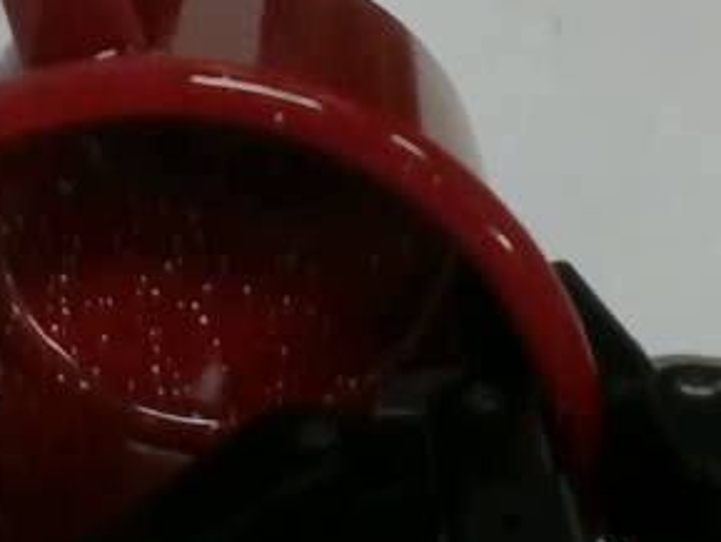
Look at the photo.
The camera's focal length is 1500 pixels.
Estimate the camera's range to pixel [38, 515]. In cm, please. It's roughly 20.5 cm from the lens.
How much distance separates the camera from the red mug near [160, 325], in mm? Close to 219 mm.
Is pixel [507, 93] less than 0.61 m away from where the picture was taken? Yep.
